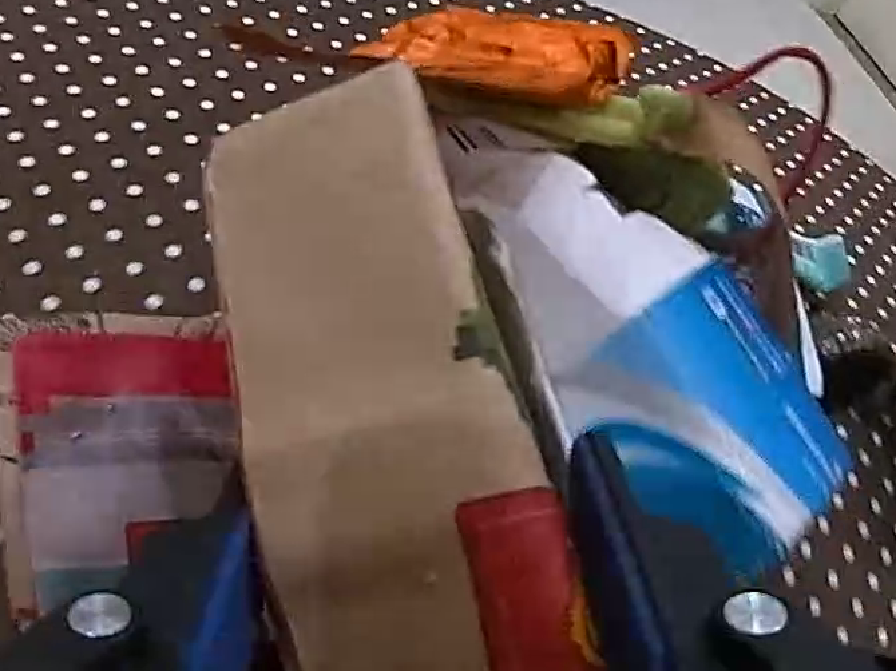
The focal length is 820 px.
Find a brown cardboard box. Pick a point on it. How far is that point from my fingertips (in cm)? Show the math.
Where the fingertips would meet: at (417, 464), depth ~ 13.1 cm
Brown cardboard box: at (373, 397), depth ~ 9.4 cm
Forward = object depth - fingertip depth = 9.4 - 13.1 = -3.7 cm
Right of the fingertips ~ -0.5 cm
Down from the fingertips ~ -1.8 cm
Total distance = sqrt(forward**2 + right**2 + down**2) = sqrt((-3.7)**2 + (-0.5)**2 + (-1.8)**2) = 4.1 cm
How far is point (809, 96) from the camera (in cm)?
205.5
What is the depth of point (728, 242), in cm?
17.7
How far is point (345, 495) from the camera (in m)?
0.090
